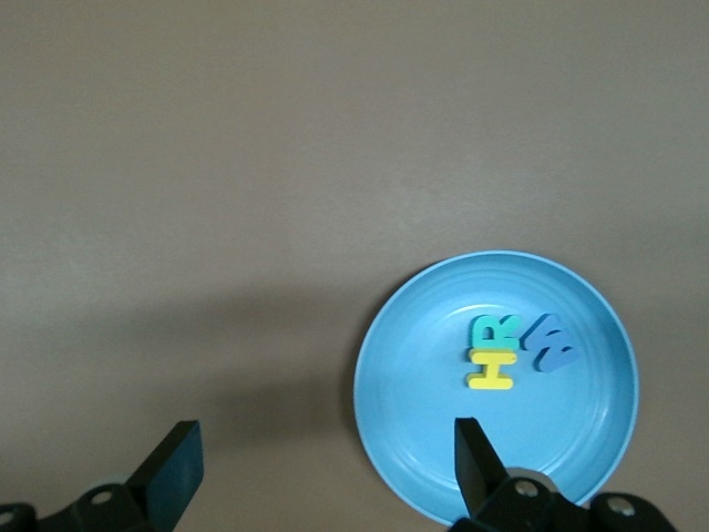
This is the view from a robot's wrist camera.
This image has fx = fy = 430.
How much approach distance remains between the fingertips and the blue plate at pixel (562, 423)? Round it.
14 cm
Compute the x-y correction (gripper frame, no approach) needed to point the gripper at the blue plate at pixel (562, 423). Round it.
16 cm to the right; 7 cm down
